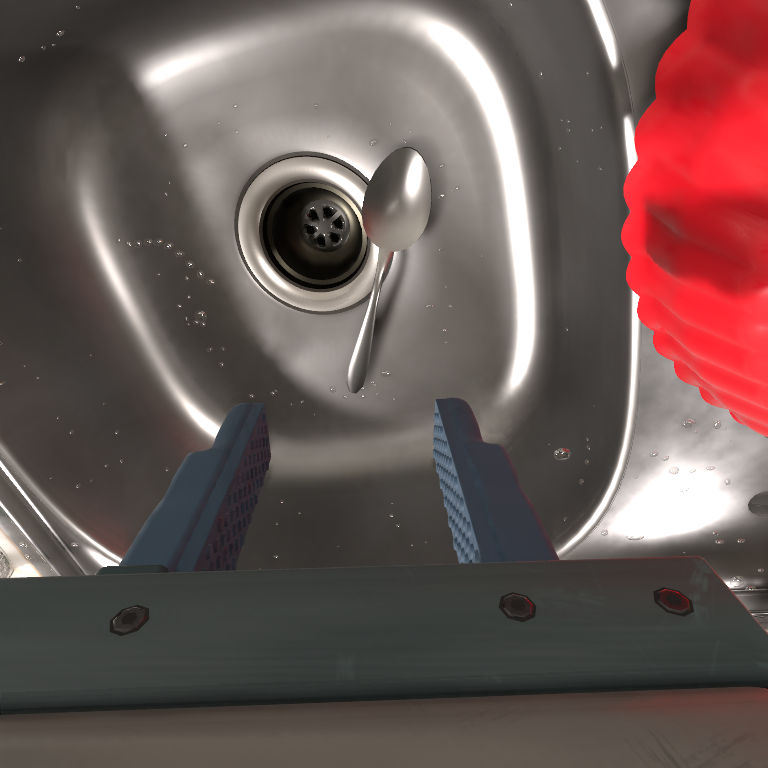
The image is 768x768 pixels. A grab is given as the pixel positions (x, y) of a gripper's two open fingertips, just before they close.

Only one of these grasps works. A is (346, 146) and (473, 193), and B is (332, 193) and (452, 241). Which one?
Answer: B

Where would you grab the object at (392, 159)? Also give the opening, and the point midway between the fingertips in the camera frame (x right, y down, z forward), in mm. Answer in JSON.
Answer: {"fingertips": [[355, 281], [399, 288]], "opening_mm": 30, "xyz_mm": [-4, -66, 342]}

